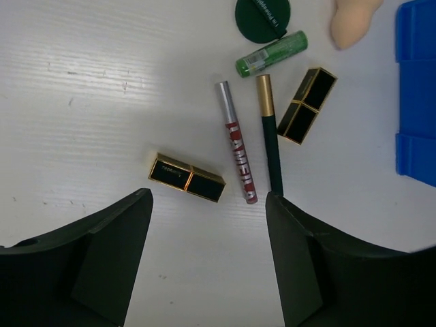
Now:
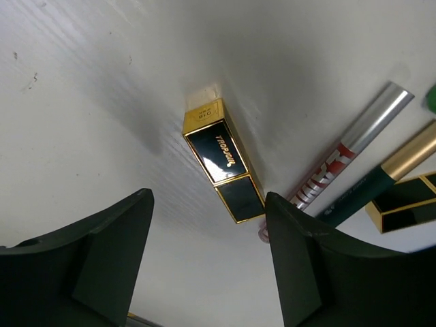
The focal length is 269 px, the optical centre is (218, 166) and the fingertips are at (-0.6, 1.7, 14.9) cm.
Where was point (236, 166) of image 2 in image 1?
[184, 173]
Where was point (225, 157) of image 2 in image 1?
[174, 173]
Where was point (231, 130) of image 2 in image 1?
[165, 160]
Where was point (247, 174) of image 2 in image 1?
[193, 173]
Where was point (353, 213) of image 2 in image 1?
[276, 147]
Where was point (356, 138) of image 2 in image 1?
[226, 116]
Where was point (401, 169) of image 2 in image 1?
[268, 108]
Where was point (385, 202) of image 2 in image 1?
[282, 128]
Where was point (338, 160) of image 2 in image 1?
[231, 131]
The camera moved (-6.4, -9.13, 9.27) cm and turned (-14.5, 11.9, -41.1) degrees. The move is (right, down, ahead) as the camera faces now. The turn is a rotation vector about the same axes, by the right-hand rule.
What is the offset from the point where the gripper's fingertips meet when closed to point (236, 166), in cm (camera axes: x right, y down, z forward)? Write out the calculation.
Same point in image 1: (184, 173)
Lens distortion: small
With the camera's turn undone = (184, 173) rotated by (14.5, -11.9, 41.1) degrees = (156, 61)
Disparity in y = 61 - 166 = -105 px
Pixels from centre = 61 - 166 = -105 px
Depth = (focal length · move down - pixels from centre · move ahead) / disparity = (269 · (-9.13) - (-105) · 9.27) / (-105) = (-2455.97 - (-973.35)) / (-105) = -1482.62 / (-105) = 14.1 cm
Right of the camera = (x - centre x) · depth / focal length = (236 - 218) · 14.1 / 269 = 0.9 cm
Down from the camera = (y - centre y) · depth / focal length = (166 - 166) · 14.1 / 269 = 0.0 cm
From the fingertips = (right, down, depth) - fingertips = (0.9, 0.0, 14.1) - (-0.6, 1.7, 14.9) = (1.5, -1.7, -0.8) cm
Between the fingers? maybe
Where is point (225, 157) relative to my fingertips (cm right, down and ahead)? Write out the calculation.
Same point in image 1: (174, 173)
Lens distortion: small
With the camera's turn undone = (174, 173) rotated by (14.5, -11.9, 41.1) degrees = (147, 53)
Disparity in y = 53 - 157 = -104 px
Pixels from centre = 53 - 166 = -113 px
Depth = (focal length · move down - pixels from centre · move ahead) / disparity = (269 · (-9.13) - (-113) · 9.27) / (-104) = (-2455.97 - (-1047.51)) / (-104) = -1408.46 / (-104) = 13.5 cm
Right of the camera = (x - centre x) · depth / focal length = (225 - 218) · 13.5 / 269 = 0.4 cm
Down from the camera = (y - centre y) · depth / focal length = (157 - 166) · 13.5 / 269 = -0.5 cm
From the fingertips = (right, down, depth) - fingertips = (0.4, -0.5, 13.5) - (-0.6, 1.7, 14.9) = (1.0, -2.2, -1.4) cm
Between the fingers? no
